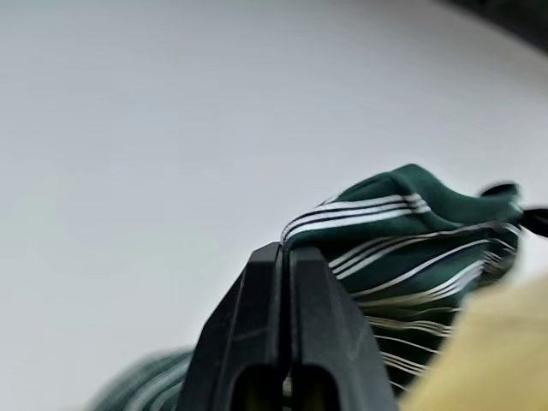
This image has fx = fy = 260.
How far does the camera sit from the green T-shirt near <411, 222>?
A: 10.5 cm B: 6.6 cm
A: 10.5 cm
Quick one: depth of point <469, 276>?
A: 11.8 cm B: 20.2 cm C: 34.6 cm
A: 11.8 cm
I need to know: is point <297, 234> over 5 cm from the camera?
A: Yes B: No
A: Yes
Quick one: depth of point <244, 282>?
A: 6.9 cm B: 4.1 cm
A: 6.9 cm
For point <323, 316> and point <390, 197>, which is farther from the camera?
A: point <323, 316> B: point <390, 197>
B: point <390, 197>
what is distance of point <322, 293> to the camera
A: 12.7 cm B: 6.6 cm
B: 6.6 cm
